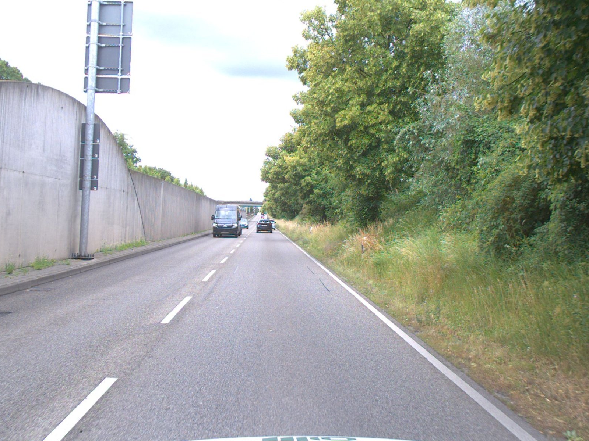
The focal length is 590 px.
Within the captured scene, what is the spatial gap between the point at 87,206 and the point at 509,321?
14.0 metres

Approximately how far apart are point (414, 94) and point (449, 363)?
16048 mm

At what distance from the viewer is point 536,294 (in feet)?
28.2

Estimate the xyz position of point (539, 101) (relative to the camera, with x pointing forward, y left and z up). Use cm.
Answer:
(560, -228, 106)

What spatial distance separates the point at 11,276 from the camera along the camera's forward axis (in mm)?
12914

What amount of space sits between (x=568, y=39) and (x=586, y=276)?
4272 millimetres

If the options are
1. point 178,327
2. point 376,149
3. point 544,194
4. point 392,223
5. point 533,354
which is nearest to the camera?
point 533,354

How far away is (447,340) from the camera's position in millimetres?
7705

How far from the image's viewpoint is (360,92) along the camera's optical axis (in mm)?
22062

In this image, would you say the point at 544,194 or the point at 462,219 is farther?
the point at 462,219

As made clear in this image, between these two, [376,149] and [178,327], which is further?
[376,149]

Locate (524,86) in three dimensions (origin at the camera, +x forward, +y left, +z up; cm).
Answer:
(535, -205, 114)

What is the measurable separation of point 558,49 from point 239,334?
496cm

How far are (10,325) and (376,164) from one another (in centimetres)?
1563

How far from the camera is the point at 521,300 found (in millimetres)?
8707

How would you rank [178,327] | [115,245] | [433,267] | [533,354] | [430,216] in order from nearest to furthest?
[533,354] < [178,327] < [433,267] < [430,216] < [115,245]

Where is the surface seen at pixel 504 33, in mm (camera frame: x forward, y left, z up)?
(5336, -1865, 1589)

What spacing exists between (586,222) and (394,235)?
8523 millimetres

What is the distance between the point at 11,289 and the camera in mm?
11353

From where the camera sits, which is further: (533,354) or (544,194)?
(544,194)

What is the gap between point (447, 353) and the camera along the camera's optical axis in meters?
7.07

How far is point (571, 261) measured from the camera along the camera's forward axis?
27.8 feet

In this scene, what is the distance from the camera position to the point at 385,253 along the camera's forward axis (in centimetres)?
1523
